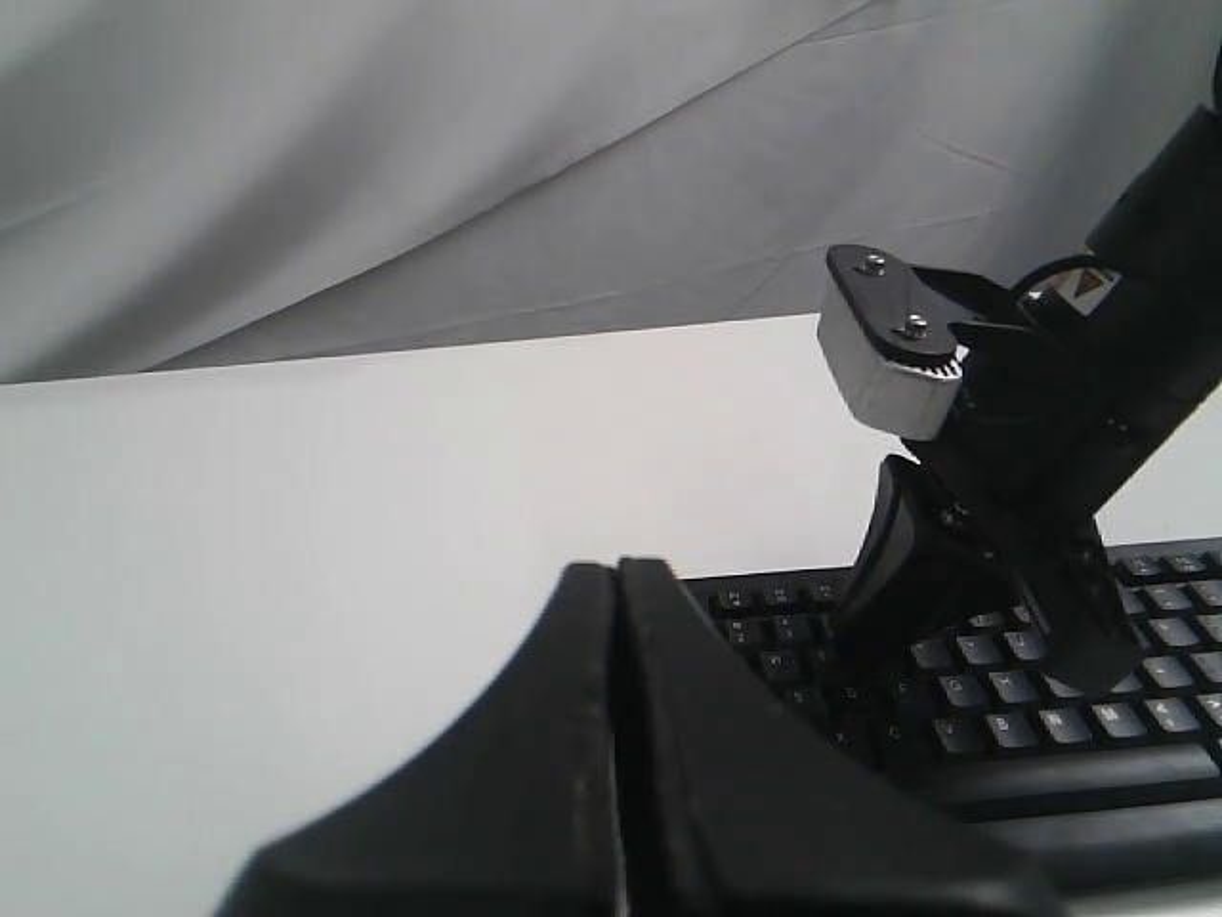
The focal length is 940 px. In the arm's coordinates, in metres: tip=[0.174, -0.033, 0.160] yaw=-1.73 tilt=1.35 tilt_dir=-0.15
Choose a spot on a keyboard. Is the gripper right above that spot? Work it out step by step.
Keyboard: pixel (1104, 784)
Spot straight below the gripper: below the image
Gap right in the image ~ 0.157 m
Gap up in the image ~ 0.112 m
Image right, in the arm's axes = (cos(yaw), sin(yaw)) = (cos(-1.73), sin(-1.73)) = (-0.159, -0.987)
Image up, in the arm's axes = (-sin(yaw), cos(yaw)) = (0.987, -0.159)
Move = gap right * image right + gap up * image up = 0.157 * (-0.159, -0.987) + 0.112 * (0.987, -0.159) = (0.086, -0.173) m
Goal = tip + move = (0.174, -0.033) + (0.086, -0.173) = (0.260, -0.206) m
Length of the move = sqrt(0.086**2 + (-0.173)**2) = 0.193 m
Lined up (within 0.02 m)? 0.193 >= 0.02, so no
